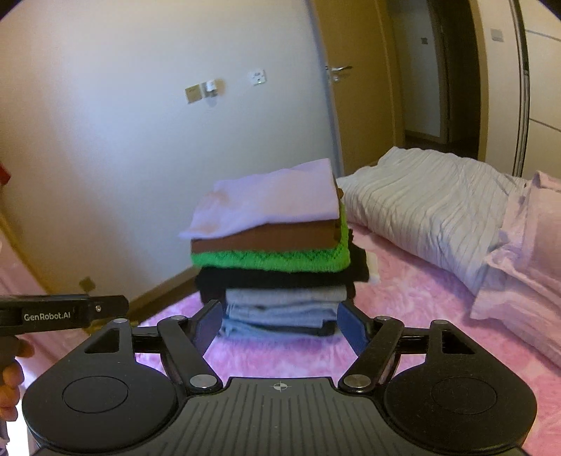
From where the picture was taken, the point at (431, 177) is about 748 mm away.
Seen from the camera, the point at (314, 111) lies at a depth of 1570 mm.
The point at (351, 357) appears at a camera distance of 478 mm.
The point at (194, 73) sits 1076 mm from the camera.
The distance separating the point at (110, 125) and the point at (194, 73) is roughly 497 mm.
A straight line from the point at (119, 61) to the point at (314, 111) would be 1241 mm long.
